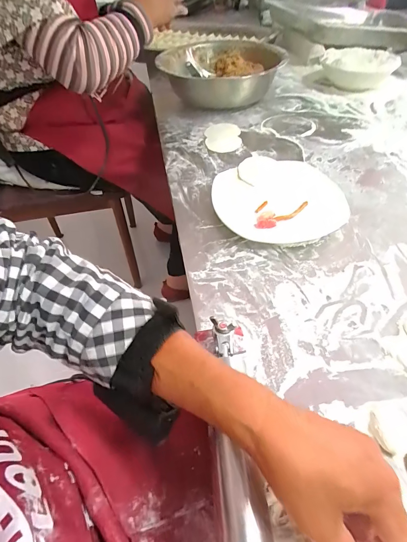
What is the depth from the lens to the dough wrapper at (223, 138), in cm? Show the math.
Opposite edges: (205, 140), (242, 140)
Physical size parallel to the image plane: about 7.3 cm
Size in the image = 242 - 205 = 37 px
Focal length: about 320 px
Depth = focal length * physical size / size in the image = 320 * 7.3 / 37 = 63.1 cm
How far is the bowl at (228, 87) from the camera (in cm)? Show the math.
Opposite edges: (154, 63), (287, 56)
Physical size parallel to the image plane: about 32.0 cm
Size in the image = sqrt((287 - 154)^2 + (63 - 56)^2) = 133 px
Depth = focal length * physical size / size in the image = 320 * 32.0 / 133 = 77.0 cm
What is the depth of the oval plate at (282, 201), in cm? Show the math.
Opposite edges: (216, 214), (344, 194)
Physical size parallel to the image plane: about 18.9 cm
Size in the image = sqrt((344 - 216)^2 + (214 - 194)^2) = 130 px
Depth = focal length * physical size / size in the image = 320 * 18.9 / 130 = 46.5 cm
